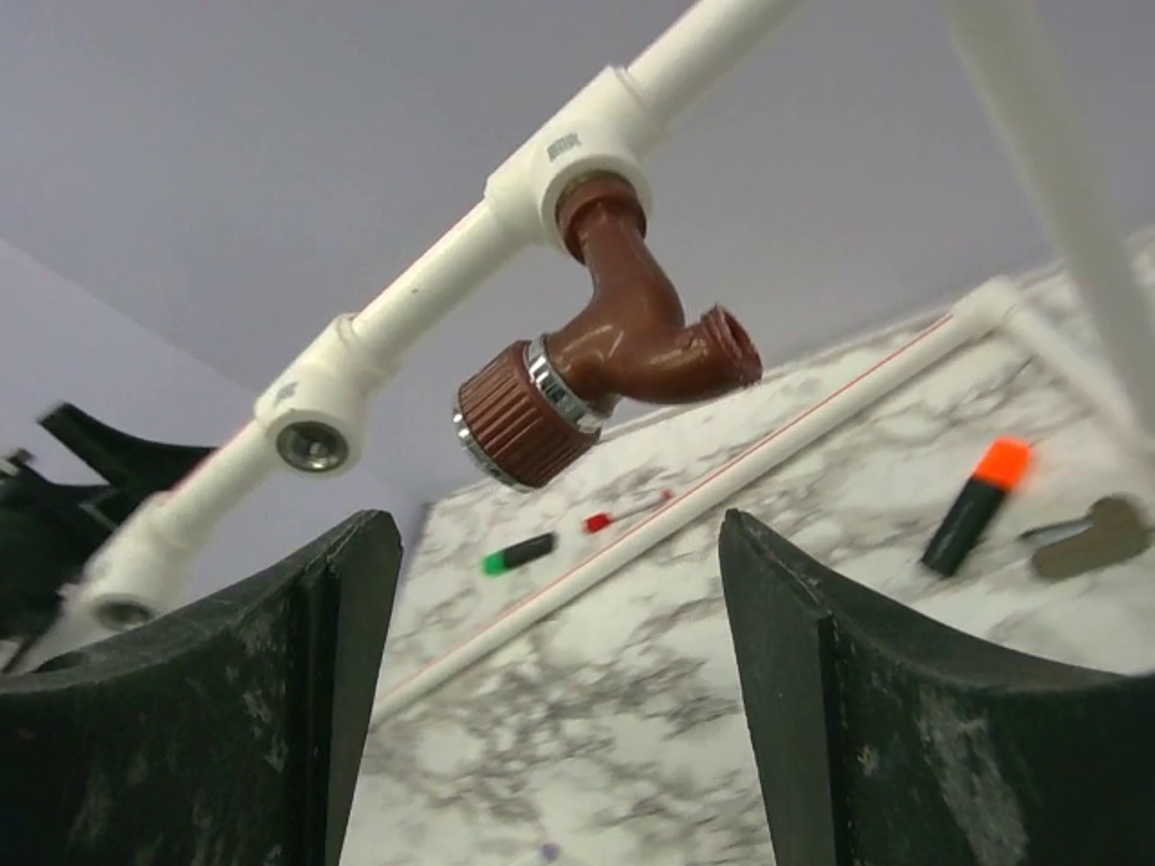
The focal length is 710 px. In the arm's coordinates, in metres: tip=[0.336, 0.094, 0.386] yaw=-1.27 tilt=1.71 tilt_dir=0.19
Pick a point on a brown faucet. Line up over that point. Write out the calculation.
Brown faucet: at (531, 414)
Spot straight below the gripper: below the picture
Gap right in the picture ≈ -0.006 m
Gap up in the picture ≈ 0.042 m
Picture right, in the arm's axes = (cos(yaw), sin(yaw)) = (cos(-1.27), sin(-1.27)) = (0.296, -0.955)
Picture up, in the arm's axes = (-sin(yaw), cos(yaw)) = (0.955, 0.296)
Move = gap right * picture right + gap up * picture up = -0.006 * (0.296, -0.955) + 0.042 * (0.955, 0.296) = (0.038, 0.018) m
Goal = tip + move = (0.336, 0.094) + (0.038, 0.018) = (0.374, 0.112) m
Length of the move = sqrt(0.038^2 + 0.018^2) = 0.042 m
Lined up to begin with (within 0.02 m)? 0.042 >= 0.02, so no
